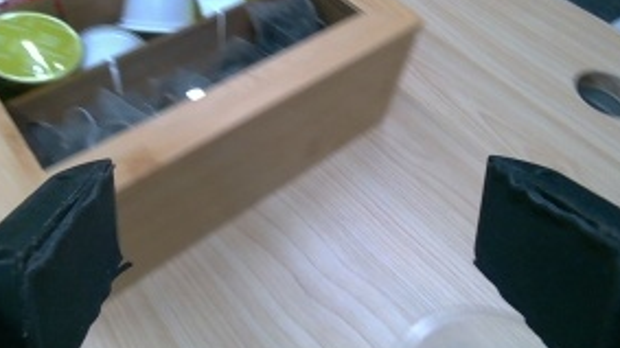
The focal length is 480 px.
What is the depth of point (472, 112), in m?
0.338
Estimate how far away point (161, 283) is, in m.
0.251
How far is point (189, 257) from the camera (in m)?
0.261
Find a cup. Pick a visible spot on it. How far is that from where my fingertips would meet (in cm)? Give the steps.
Where the fingertips would meet: at (295, 176), depth ≈ 11.2 cm
Cup: at (161, 9), depth ≈ 28.3 cm
Ahead = object depth − fingertip depth = 28.3 − 11.2 = 17.1 cm
Right of the fingertips ≈ -6.6 cm
Down from the fingertips ≈ -8.9 cm
Total distance = √(ahead² + right² + down²) = √(17.1² + (-6.6)² + (-8.9)²) = 20.4 cm
